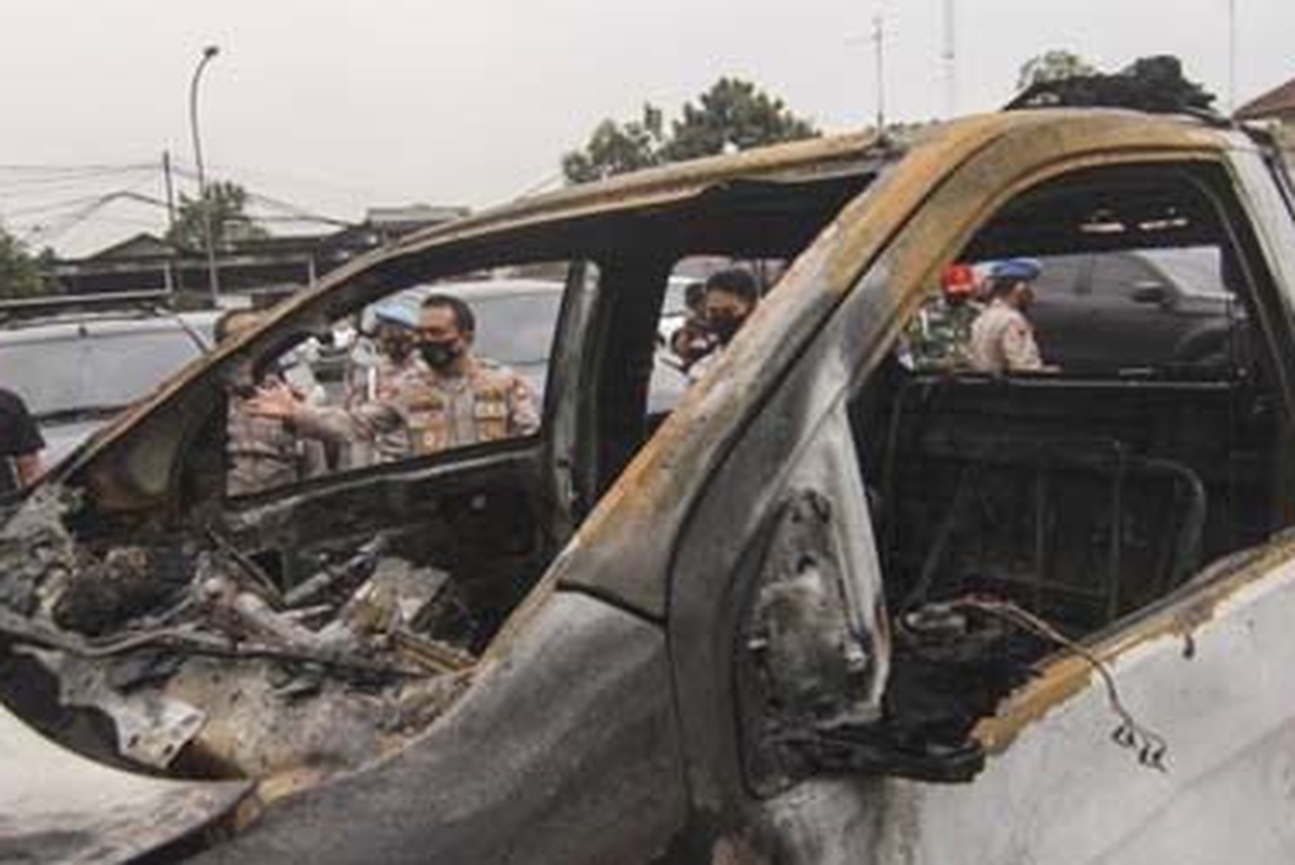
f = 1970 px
Tell me how far into the scene the car side window opening seen at [1072, 456] sits, measured from the camera. Answer in meters.
2.31 m.
